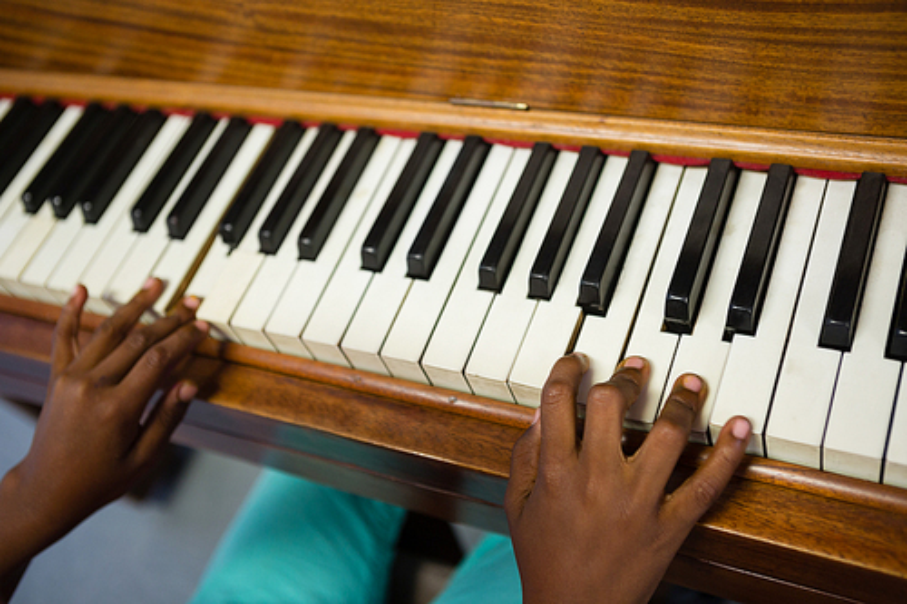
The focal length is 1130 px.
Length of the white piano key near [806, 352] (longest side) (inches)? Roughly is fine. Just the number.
5
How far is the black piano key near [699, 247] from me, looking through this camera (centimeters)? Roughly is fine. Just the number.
56
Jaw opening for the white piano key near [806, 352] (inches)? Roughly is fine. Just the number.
1
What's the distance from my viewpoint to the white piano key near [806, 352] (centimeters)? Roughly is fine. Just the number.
53
